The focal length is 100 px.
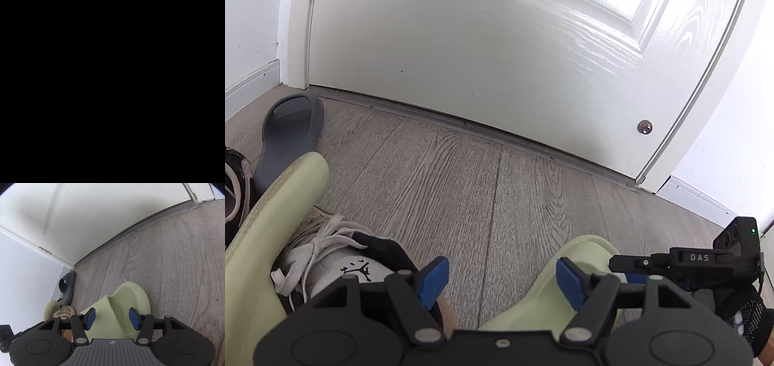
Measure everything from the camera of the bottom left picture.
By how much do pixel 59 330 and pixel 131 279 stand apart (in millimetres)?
206

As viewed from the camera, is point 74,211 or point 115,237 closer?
point 74,211

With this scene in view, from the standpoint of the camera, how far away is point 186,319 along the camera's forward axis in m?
0.118

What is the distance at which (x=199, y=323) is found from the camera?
0.328ft

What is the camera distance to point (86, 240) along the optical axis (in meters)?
0.465

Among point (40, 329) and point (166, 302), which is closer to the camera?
point (40, 329)

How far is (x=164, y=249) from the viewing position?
0.675 feet

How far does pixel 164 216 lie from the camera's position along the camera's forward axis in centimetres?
23.7

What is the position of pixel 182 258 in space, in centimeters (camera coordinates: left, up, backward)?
(-12.7, 4.8, -16.3)

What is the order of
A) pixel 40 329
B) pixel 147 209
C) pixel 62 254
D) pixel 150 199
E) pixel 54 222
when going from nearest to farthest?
pixel 40 329, pixel 150 199, pixel 147 209, pixel 54 222, pixel 62 254

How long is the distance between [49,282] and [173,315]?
86.0cm

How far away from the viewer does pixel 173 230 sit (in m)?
0.200

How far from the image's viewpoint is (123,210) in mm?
277

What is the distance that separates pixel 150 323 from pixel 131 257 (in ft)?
0.750

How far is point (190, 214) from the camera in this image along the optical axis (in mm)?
165

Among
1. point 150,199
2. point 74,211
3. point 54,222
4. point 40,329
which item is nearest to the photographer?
point 40,329

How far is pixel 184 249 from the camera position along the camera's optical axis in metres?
0.164

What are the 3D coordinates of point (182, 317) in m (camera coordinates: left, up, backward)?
(-0.101, -0.050, -0.125)

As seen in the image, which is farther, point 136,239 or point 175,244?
point 136,239

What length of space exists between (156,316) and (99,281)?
9.80 inches

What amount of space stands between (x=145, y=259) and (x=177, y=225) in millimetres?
125

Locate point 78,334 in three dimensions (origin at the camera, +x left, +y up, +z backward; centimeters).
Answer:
(2.6, -3.6, -6.6)

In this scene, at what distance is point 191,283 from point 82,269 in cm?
55.5
